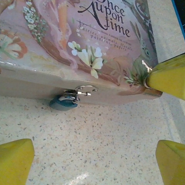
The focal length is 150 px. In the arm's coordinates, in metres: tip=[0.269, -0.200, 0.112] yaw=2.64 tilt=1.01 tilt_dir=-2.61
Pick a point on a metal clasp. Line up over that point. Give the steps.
Metal clasp: at (84, 89)
Spot straight below the gripper: (38, 146)
Gap right in the image ~ 0.009 m
Gap up in the image ~ 0.048 m
Image right, in the arm's axes = (cos(yaw), sin(yaw)) = (cos(2.64), sin(2.64)) = (-0.877, 0.481)
Image up, in the arm's axes = (-sin(yaw), cos(yaw)) = (-0.481, -0.877)
Move = gap right * image right + gap up * image up = 0.009 * (-0.877, 0.481) + 0.048 * (-0.481, -0.877) = (-0.031, -0.038) m
New position = tip + move = (0.269, -0.200) + (-0.031, -0.038) = (0.238, -0.238) m
Length of the move = sqrt((-0.031)**2 + (-0.038)**2) = 0.049 m
Lined up before the move (within 0.02 m)? 0.049 >= 0.02, so no
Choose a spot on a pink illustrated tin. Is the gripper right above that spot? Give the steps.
Pink illustrated tin: at (84, 31)
Spot straight below the gripper: (38, 146)
Gap right in the image ~ -0.001 m
Gap up in the image ~ 0.098 m
Image right, in the arm's axes = (cos(yaw), sin(yaw)) = (cos(2.64), sin(2.64)) = (-0.877, 0.481)
Image up, in the arm's axes = (-sin(yaw), cos(yaw)) = (-0.481, -0.877)
Move = gap right * image right + gap up * image up = -0.001 * (-0.877, 0.481) + 0.098 * (-0.481, -0.877) = (-0.046, -0.086) m
New position = tip + move = (0.269, -0.200) + (-0.046, -0.086) = (0.223, -0.286) m
Length of the move = sqrt((-0.046)**2 + (-0.086)**2) = 0.098 m
Lined up (within 0.02 m)? 0.098 >= 0.02, so no
